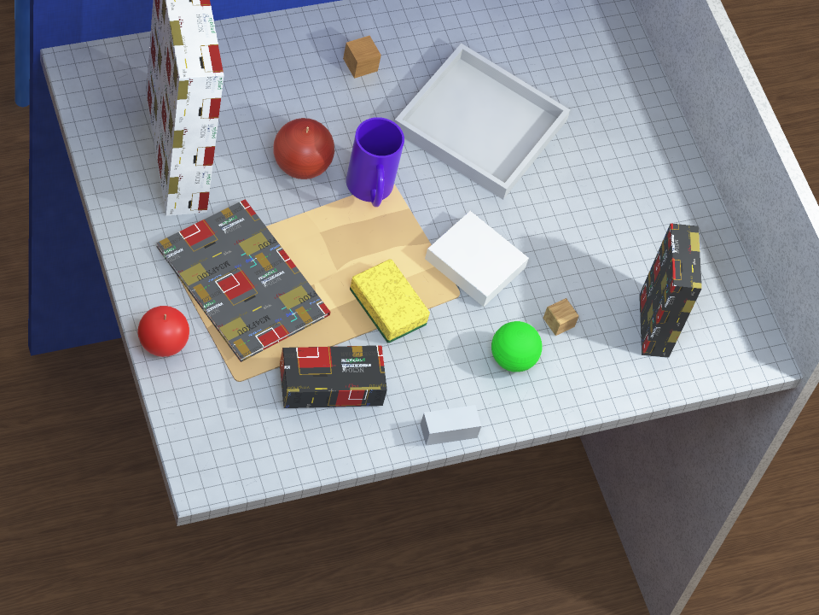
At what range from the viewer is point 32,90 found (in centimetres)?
324.6

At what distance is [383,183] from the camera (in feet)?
9.94

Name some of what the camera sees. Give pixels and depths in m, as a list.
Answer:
- ball (516,346): 2.957 m
- box (184,101): 2.843 m

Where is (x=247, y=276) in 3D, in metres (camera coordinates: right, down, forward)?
(-0.213, -0.041, 3.012)

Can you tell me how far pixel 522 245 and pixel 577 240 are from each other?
0.08 metres

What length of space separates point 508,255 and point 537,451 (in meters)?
0.92

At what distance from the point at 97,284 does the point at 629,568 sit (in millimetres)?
1004

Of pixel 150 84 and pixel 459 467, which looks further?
pixel 459 467

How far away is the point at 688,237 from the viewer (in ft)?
9.66

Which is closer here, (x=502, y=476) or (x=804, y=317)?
(x=804, y=317)

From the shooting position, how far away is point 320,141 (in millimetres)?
3069

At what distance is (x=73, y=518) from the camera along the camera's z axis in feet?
12.25

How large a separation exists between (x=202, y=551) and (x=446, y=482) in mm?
435

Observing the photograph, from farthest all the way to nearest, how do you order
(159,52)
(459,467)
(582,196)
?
(459,467) > (582,196) > (159,52)

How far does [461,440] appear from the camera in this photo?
115.87 inches

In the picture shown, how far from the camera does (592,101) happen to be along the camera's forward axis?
3.26m

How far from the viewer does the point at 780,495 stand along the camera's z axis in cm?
394.8

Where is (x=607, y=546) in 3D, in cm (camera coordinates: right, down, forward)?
(33.4, 40.2, 384.9)
